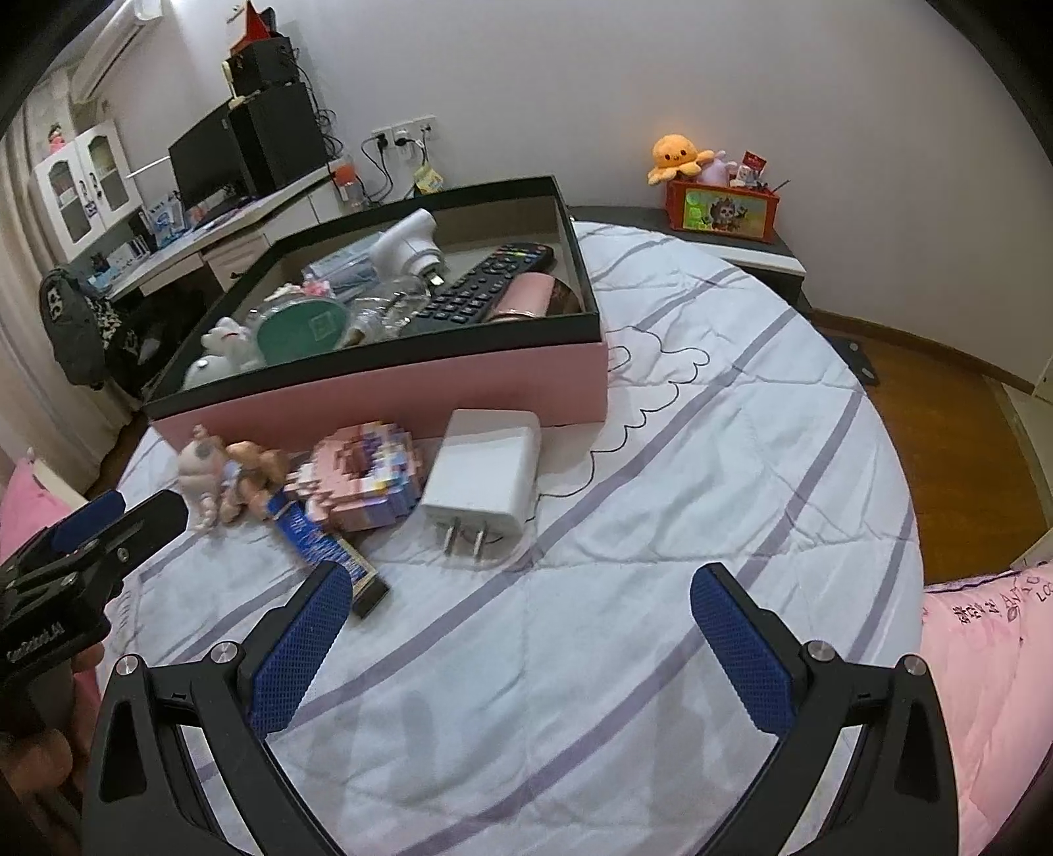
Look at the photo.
If the picture were mirrored top-to-bottom, would the black remote then sit nearer the top edge than the white plug adapter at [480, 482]?
A: yes
B: no
B
If a function returns true when its first argument is nearer the camera, does `check(the black remote, the white plug adapter)` return true?
A: no
B: yes
A
Should the photographer's focus distance for the black remote be set nearer or farther compared with that for the white plug adapter?
A: farther
B: nearer
A
Which of the black remote or the white plug adapter survives longer if the picture is cropped downward from its top?
A: the white plug adapter
B: the black remote
A
